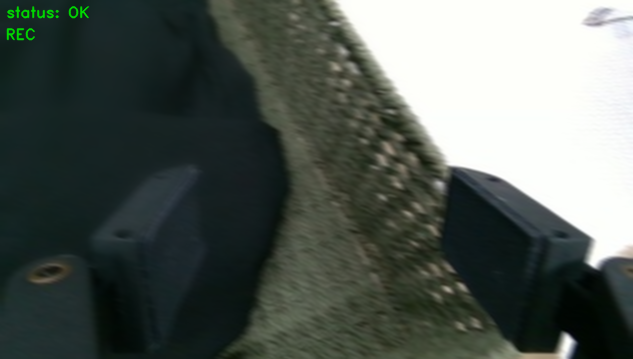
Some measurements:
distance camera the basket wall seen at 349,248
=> About 250mm.
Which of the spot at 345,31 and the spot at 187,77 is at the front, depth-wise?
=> The spot at 345,31.
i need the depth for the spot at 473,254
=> About 95mm.
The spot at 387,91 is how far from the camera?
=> About 179mm.
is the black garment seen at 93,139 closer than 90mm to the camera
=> No.
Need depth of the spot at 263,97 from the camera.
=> About 289mm.
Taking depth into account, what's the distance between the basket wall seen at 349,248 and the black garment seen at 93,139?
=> About 156mm.
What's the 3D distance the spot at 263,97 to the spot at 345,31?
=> About 110mm.
